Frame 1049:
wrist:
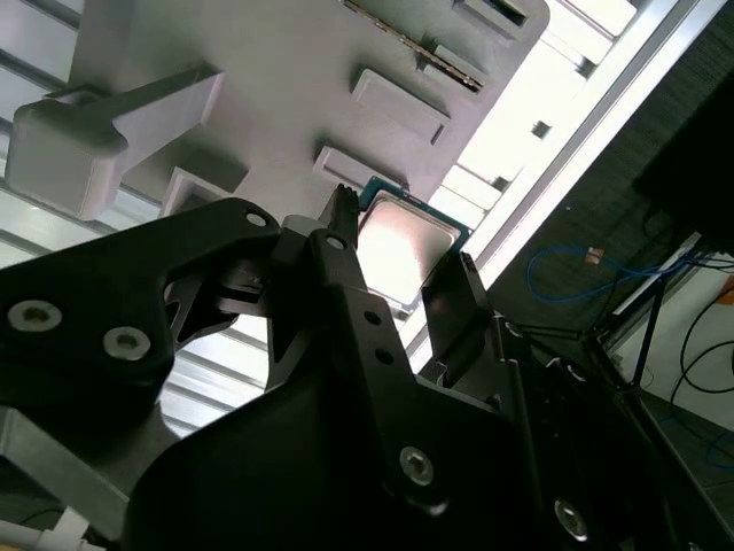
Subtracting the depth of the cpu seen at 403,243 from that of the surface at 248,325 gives 0.202 metres.
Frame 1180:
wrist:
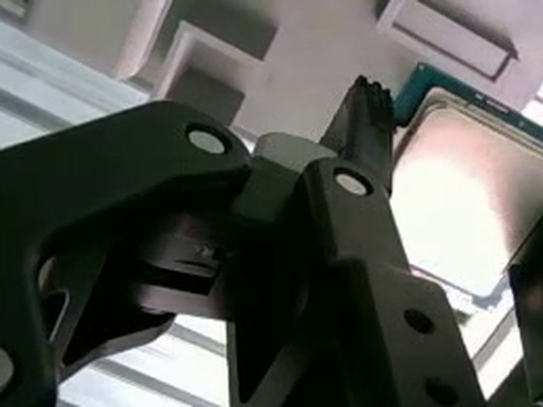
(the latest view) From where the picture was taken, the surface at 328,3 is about 0.340 metres away.
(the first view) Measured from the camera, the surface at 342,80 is 0.254 metres away.
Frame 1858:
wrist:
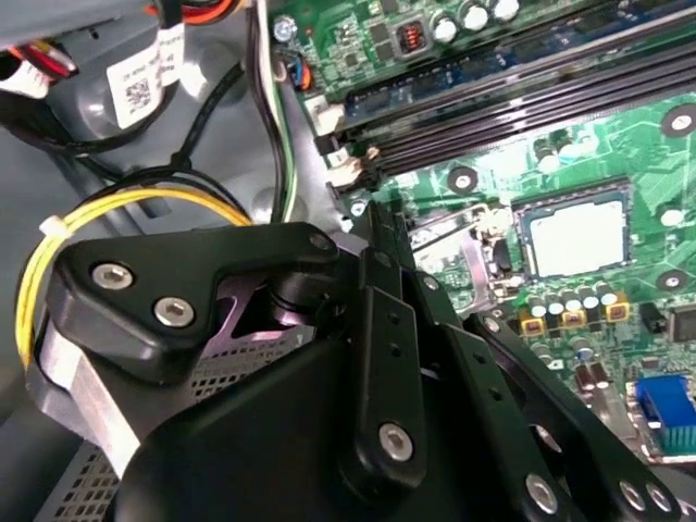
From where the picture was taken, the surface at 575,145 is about 0.156 metres away.
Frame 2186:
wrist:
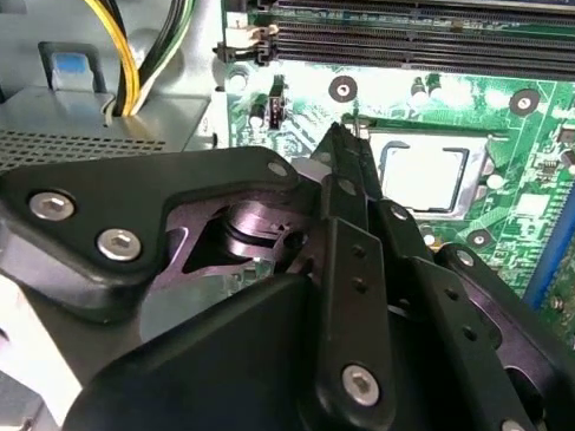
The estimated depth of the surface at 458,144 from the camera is 0.197 metres.
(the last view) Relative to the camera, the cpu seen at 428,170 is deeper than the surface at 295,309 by 0.122 metres.
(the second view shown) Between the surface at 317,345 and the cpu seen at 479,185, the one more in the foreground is the surface at 317,345.
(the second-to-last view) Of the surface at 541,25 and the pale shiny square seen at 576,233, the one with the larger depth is the pale shiny square seen at 576,233.
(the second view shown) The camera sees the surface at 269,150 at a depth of 0.124 metres.
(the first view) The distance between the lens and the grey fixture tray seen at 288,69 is 0.251 metres.
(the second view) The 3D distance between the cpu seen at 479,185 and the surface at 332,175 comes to 0.041 metres.
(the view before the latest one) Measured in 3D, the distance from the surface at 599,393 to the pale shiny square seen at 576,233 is 0.110 metres.
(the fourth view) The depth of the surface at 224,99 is 0.210 metres.
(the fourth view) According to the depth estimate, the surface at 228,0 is 0.157 metres from the camera.
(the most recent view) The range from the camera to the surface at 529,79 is 0.180 metres.
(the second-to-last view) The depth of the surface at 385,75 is 0.150 metres.
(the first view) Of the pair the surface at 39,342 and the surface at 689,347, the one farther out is the surface at 689,347.
